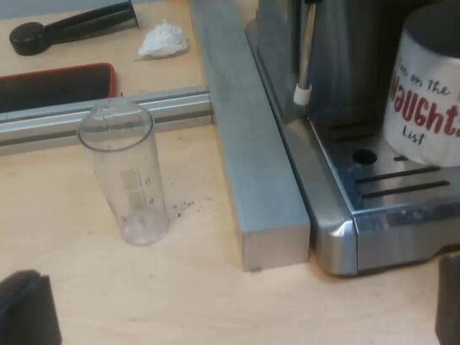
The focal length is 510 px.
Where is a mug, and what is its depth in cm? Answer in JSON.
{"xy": [440, 92], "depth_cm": 34.4}
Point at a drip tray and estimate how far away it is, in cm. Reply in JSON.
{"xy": [400, 194], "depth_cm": 37.7}
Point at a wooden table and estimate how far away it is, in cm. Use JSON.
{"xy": [36, 228], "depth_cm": 43.7}
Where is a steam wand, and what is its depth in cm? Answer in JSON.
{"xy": [303, 58], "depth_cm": 39.2}
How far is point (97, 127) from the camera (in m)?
0.370
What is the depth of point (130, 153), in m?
0.343
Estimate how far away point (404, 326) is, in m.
0.358
